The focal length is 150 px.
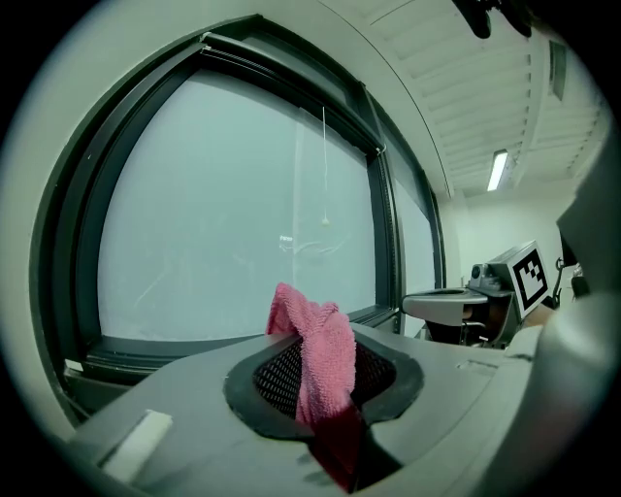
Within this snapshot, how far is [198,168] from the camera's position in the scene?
21.5cm

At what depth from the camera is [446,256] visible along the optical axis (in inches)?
95.89

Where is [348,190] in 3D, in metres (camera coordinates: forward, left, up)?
(0.500, -0.132, 0.213)

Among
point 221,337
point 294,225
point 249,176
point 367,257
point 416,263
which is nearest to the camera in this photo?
point 221,337

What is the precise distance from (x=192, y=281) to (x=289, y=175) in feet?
1.04

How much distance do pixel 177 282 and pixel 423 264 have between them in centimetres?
148.4

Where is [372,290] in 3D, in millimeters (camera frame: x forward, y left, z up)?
(563, -244, -169)

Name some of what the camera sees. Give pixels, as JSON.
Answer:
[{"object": "bottom rail", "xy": [136, 347]}, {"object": "cloth", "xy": [321, 362]}]

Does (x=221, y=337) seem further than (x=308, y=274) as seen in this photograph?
No

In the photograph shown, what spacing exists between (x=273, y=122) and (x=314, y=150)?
149 mm

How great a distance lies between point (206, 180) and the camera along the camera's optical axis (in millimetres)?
227

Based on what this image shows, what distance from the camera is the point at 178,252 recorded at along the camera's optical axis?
197 millimetres

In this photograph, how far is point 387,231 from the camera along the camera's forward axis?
1.890 ft

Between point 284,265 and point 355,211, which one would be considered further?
point 355,211

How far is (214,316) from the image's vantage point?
0.23 metres

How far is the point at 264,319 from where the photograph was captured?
0.938 ft

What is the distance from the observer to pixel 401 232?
60.0 centimetres

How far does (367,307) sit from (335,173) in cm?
50.9
